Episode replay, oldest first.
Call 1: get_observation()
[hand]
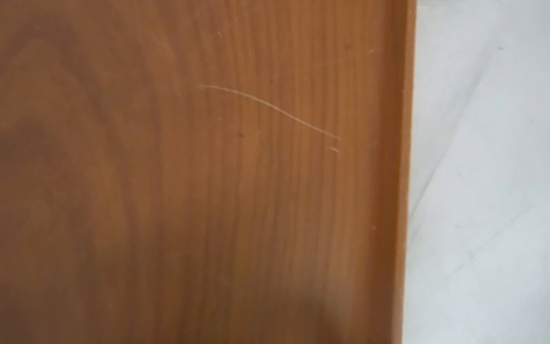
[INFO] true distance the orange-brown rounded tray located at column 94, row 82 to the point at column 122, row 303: 2.3 inches
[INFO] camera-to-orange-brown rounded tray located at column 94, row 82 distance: 4.0 inches
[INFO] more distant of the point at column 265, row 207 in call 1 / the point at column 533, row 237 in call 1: The point at column 533, row 237 in call 1
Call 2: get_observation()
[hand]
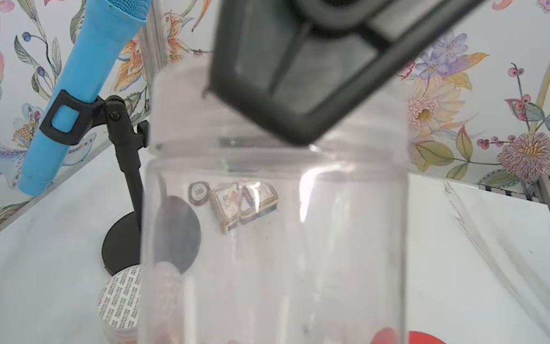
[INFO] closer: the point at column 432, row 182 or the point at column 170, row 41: The point at column 432, row 182
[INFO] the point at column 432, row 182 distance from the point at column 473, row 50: 7.7 inches
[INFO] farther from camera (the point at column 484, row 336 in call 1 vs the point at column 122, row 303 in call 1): The point at column 484, row 336 in call 1
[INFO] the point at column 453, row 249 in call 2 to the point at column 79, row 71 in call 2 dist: 18.6 inches
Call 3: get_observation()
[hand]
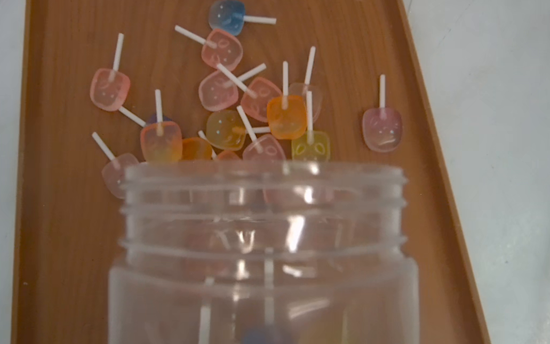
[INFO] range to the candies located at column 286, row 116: 7.4 inches
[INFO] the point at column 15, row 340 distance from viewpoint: 6.9 inches
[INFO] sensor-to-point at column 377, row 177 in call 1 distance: 4.3 inches
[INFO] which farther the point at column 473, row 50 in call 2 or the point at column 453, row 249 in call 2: The point at column 473, row 50 in call 2
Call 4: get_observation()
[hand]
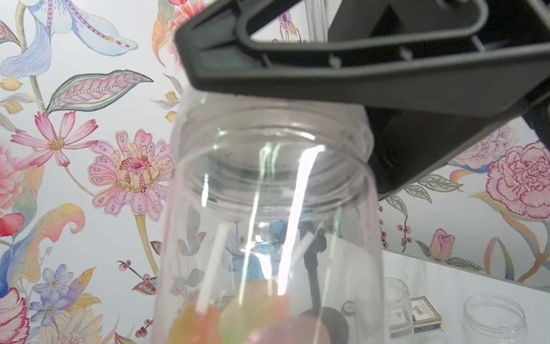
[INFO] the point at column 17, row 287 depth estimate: 19.1 inches
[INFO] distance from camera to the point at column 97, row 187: 21.9 inches
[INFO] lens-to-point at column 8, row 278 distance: 18.9 inches
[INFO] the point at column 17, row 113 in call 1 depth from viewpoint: 3.8 inches
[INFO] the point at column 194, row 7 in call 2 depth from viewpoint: 26.3 inches
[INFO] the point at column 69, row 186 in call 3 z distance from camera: 7.8 inches
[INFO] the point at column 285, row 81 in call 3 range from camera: 8.1 inches
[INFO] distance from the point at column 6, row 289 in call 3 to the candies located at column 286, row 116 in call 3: 6.9 inches
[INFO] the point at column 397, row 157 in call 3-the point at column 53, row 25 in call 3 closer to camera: The point at column 397, row 157 in call 3
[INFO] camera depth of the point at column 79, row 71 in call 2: 12.5 inches
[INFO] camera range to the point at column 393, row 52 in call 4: 3.2 inches
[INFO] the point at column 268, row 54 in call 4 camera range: 3.0 inches
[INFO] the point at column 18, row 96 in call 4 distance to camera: 19.1 inches
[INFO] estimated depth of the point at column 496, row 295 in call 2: 16.6 inches
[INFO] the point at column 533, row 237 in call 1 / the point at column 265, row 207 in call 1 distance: 3.8 inches
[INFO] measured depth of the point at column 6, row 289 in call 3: 7.6 inches
